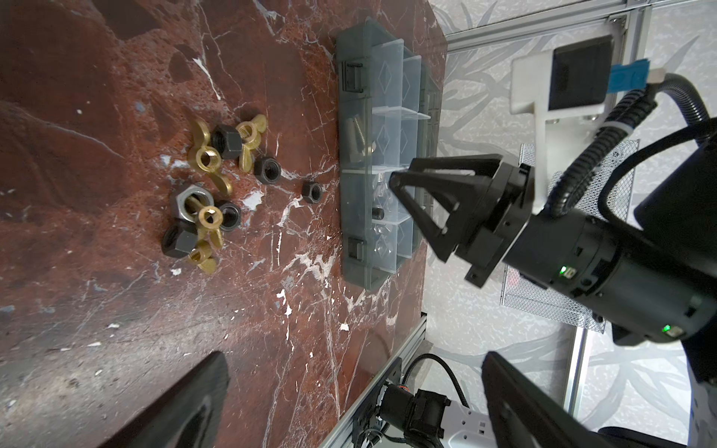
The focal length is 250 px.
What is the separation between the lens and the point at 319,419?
35.4 cm

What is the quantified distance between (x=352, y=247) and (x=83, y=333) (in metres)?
0.246

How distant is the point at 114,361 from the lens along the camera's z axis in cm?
15.5

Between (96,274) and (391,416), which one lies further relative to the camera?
(391,416)

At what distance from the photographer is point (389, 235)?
0.370m

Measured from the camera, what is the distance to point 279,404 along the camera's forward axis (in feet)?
0.930

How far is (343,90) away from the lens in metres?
0.291

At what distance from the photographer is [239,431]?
241mm

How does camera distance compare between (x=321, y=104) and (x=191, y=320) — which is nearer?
(x=191, y=320)

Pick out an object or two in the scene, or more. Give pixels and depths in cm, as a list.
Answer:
- open box (351, 127): 29.8 cm
- bench (116, 96): 14.2 cm
- loose nuts (206, 198): 17.9 cm

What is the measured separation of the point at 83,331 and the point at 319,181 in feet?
0.708

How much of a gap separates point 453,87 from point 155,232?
2.468 feet

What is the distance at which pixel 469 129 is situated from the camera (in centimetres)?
68.4

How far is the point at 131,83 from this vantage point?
0.483 feet

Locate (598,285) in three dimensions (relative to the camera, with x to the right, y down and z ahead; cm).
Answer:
(15.6, 3.7, 16.1)

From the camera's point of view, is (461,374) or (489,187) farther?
(461,374)

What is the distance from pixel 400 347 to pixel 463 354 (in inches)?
10.07

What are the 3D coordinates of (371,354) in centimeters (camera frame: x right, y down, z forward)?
(3.0, 23.3, 47.7)
